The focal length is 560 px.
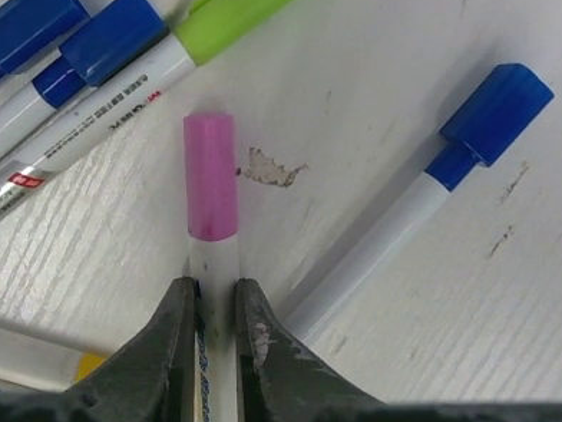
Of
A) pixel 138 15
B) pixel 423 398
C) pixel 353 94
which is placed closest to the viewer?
pixel 138 15

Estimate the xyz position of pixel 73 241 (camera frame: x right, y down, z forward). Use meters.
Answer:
(-0.054, 0.008, 0.142)

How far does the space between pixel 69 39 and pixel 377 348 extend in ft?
0.372

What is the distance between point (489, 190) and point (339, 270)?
45mm

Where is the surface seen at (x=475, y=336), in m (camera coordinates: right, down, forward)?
(0.054, 0.035, 0.163)

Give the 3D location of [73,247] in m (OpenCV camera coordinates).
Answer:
(-0.054, 0.010, 0.142)

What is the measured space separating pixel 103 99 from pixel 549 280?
0.423 feet

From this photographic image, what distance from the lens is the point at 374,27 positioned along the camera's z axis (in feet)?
0.463

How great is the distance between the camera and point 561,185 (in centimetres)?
15.7

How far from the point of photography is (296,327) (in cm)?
15.2

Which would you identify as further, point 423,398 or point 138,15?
point 423,398

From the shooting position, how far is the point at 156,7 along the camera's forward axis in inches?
4.87

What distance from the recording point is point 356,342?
15.8cm

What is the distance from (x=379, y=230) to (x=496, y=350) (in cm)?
5.2

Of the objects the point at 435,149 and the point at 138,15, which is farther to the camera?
the point at 435,149

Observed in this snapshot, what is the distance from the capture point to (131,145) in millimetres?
139

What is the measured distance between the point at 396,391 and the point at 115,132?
106 mm

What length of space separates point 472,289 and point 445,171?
37mm

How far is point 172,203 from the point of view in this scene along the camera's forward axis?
0.469ft

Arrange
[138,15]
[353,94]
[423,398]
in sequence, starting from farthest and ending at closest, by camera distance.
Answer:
[423,398], [353,94], [138,15]

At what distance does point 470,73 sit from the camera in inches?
5.78

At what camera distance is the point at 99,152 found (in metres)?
0.138

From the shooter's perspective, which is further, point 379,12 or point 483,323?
point 483,323
